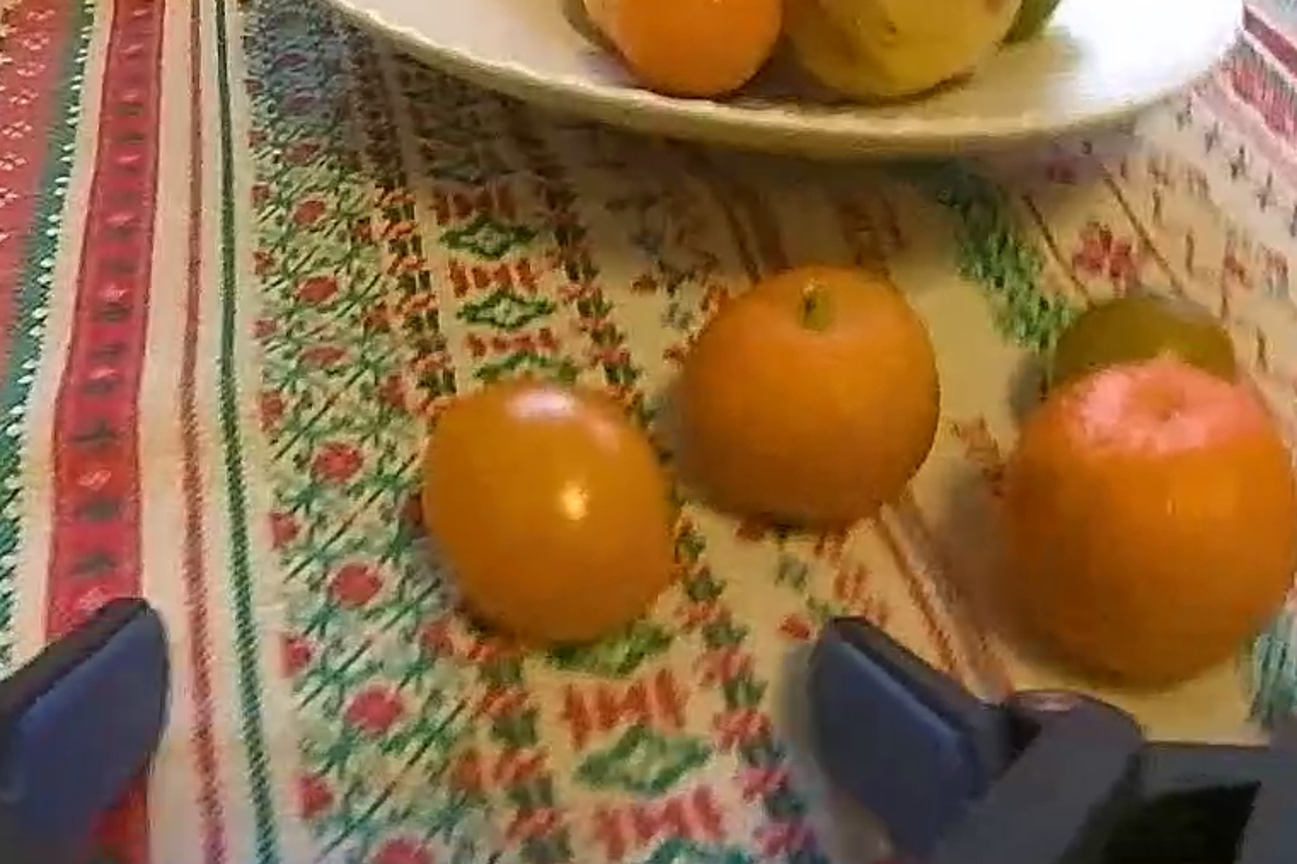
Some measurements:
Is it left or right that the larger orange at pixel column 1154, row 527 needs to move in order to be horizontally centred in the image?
left

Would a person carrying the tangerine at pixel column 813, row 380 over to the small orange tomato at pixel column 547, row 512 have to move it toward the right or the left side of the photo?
left

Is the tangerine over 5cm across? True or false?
false

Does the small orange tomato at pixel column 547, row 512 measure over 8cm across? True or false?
false

